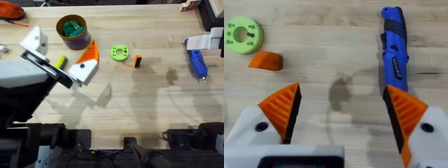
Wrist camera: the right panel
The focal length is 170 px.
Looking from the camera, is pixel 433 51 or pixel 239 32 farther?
pixel 239 32

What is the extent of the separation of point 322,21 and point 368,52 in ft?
0.426

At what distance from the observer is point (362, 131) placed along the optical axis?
1.289 feet

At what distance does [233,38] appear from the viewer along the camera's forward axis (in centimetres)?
40.3

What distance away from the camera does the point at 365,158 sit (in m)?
0.393

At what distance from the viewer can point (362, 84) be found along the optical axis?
392 mm

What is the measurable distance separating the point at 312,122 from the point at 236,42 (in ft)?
0.845

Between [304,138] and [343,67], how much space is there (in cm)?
18.9

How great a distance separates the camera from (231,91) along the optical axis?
426mm

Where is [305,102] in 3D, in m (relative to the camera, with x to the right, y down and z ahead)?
(-0.072, 0.042, 0.406)

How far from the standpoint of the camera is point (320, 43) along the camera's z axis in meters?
0.401

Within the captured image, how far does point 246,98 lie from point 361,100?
277 mm

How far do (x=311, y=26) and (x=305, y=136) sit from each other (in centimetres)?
26.1

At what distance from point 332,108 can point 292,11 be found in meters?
0.248

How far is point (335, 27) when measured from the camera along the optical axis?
1.303 ft

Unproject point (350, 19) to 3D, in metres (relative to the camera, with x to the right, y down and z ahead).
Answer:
(0.033, -0.149, 0.393)

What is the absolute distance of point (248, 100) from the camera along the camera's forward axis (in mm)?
421

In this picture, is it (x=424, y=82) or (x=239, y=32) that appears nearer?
(x=424, y=82)

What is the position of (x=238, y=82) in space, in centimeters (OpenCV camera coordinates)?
(-23.8, -0.3, 42.3)

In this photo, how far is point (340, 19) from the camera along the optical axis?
39.6 centimetres
